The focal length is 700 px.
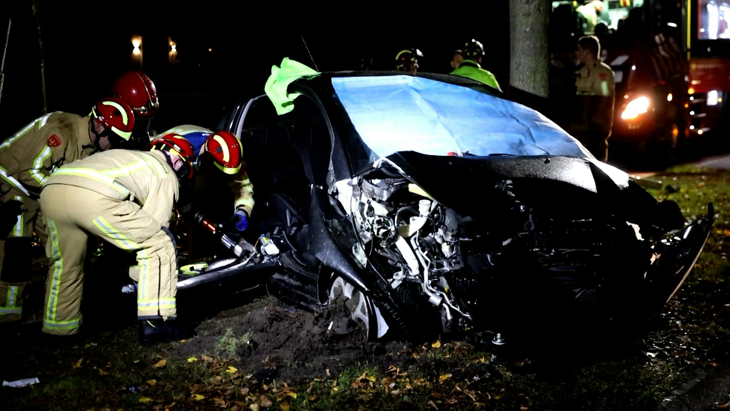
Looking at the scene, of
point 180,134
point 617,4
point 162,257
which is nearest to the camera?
point 162,257

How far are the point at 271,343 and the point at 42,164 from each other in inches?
79.1

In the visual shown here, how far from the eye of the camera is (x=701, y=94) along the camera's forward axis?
13.3 metres

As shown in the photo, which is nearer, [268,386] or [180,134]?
[268,386]

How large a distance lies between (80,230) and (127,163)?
1.76 feet

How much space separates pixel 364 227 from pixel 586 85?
5975mm

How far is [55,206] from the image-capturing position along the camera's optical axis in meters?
4.38

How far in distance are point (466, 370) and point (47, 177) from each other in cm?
307

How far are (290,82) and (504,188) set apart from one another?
191 cm

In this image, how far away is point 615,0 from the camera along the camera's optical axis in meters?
11.2

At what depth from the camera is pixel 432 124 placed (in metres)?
4.71

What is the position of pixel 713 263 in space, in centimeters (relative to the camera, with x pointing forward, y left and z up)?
(643, -321, -53)

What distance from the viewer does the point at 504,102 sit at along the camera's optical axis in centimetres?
530

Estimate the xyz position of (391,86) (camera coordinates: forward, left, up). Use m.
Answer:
(5.13, -0.20, 0.88)

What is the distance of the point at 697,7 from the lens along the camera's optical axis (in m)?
12.2

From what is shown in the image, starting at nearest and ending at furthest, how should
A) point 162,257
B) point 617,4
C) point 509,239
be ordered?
point 509,239 → point 162,257 → point 617,4

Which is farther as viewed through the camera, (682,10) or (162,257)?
(682,10)

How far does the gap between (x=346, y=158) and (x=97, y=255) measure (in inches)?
91.2

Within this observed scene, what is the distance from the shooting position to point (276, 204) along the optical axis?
5371 millimetres

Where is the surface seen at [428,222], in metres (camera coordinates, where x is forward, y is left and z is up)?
(3.96, -0.36, -0.10)

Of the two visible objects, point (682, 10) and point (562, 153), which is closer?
point (562, 153)

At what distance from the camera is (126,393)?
380 cm

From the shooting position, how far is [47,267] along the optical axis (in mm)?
5988
